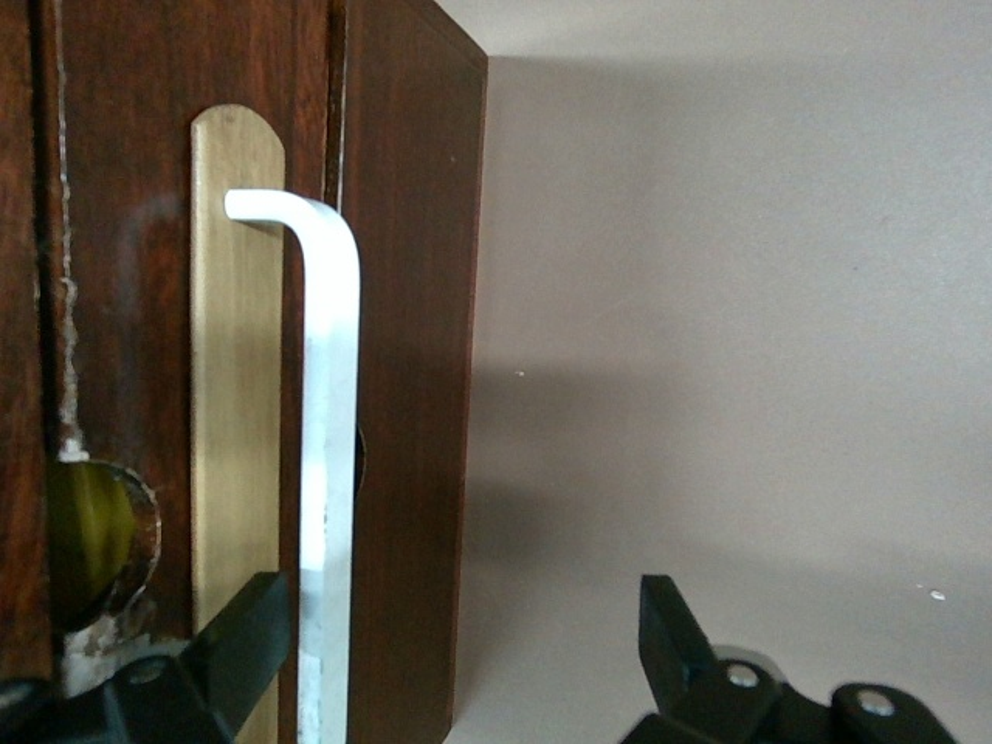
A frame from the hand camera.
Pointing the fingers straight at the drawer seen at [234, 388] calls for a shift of 5.9 cm to the left and 6.0 cm up.
